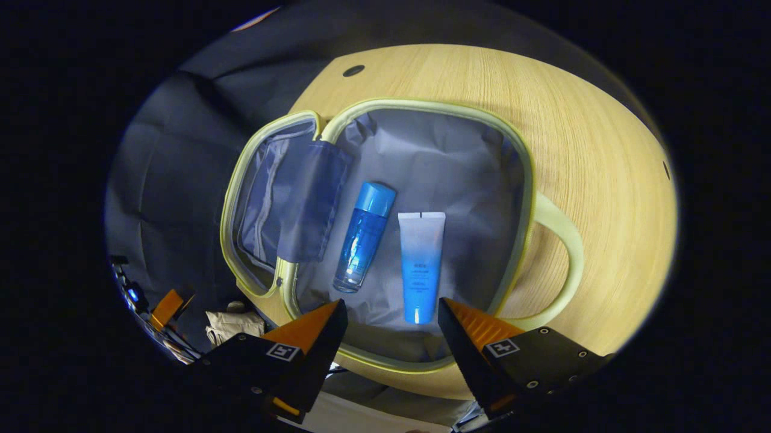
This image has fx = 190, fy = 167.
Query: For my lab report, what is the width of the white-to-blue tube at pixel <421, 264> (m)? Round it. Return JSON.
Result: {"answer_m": 0.04}
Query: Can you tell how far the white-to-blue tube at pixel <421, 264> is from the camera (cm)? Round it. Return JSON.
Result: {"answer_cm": 19}
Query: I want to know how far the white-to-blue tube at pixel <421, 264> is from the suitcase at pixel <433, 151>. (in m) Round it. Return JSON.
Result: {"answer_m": 0.15}
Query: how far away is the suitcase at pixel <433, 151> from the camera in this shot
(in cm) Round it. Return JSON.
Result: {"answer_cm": 21}
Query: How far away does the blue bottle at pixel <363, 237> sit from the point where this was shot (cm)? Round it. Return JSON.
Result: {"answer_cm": 21}
